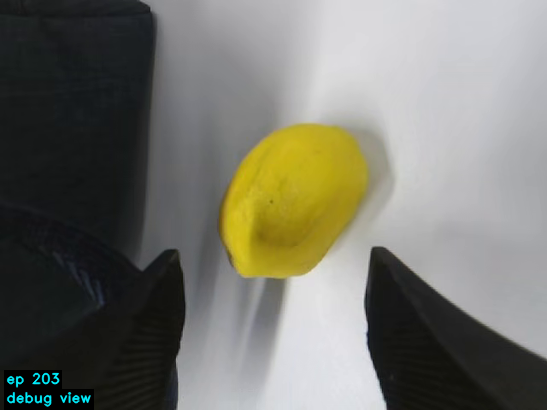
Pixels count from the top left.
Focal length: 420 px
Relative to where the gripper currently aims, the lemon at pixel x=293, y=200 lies 8mm right and 12mm up.
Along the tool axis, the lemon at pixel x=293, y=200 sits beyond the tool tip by 27mm.
